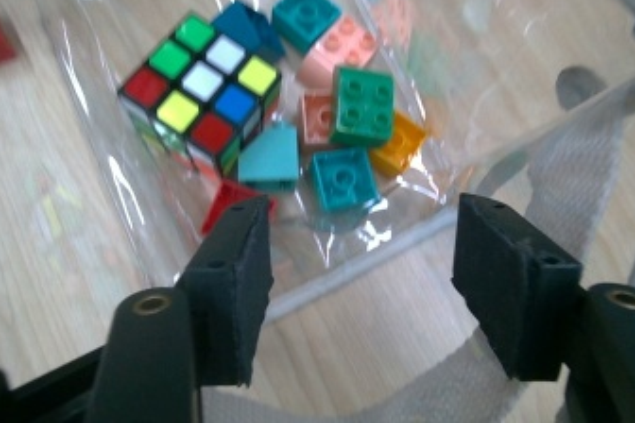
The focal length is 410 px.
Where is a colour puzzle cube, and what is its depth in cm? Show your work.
Location: (199, 87)
Edges: (148, 60), (256, 133)
Span in pixels = sqrt((256 - 148)**2 + (133 - 60)**2) = 130 px
True span ~ 6.0 cm
Depth = focal length * true span / span in pixels = 410 * 6.0 / 130 = 18.9 cm
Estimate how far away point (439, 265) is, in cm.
25.9
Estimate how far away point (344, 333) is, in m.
0.24
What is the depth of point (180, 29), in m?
0.20
